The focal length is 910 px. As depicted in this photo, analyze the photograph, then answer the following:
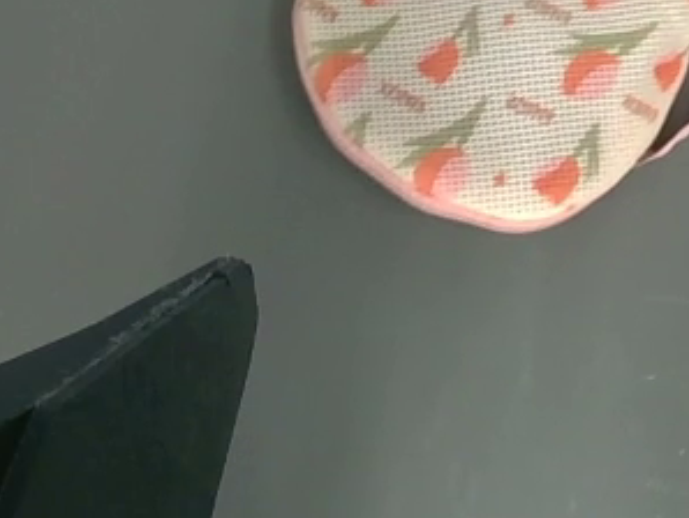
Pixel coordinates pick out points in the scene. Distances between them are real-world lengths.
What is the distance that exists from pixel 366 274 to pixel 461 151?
0.271ft

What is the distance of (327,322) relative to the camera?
0.45 meters

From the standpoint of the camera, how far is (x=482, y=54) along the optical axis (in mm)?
403

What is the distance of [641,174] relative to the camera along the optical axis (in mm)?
454

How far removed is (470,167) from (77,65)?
196 millimetres

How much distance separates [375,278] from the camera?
17.63 inches

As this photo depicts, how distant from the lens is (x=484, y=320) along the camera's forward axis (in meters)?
0.45

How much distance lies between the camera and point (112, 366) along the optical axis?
0.11 metres

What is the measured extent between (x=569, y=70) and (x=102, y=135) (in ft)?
0.73

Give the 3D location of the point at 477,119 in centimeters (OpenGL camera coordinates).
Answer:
(6.0, 6.3, -40.3)

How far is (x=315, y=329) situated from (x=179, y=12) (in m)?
0.17

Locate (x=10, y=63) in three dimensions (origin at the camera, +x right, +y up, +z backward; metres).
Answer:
(-0.156, 0.093, -0.450)

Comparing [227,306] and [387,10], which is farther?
[387,10]

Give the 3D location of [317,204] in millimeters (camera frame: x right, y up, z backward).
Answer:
(-12, 27, -449)

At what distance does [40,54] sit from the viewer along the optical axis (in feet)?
1.48

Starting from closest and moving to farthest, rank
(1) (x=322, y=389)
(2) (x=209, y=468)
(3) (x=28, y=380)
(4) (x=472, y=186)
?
1. (3) (x=28, y=380)
2. (2) (x=209, y=468)
3. (4) (x=472, y=186)
4. (1) (x=322, y=389)

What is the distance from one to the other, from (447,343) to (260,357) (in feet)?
0.29

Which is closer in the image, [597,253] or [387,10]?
[387,10]

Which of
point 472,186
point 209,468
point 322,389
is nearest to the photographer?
point 209,468

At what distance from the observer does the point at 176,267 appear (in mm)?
446

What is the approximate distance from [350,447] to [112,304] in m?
0.13

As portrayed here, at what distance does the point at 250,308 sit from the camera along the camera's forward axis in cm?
15.4

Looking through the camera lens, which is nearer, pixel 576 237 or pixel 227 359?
pixel 227 359
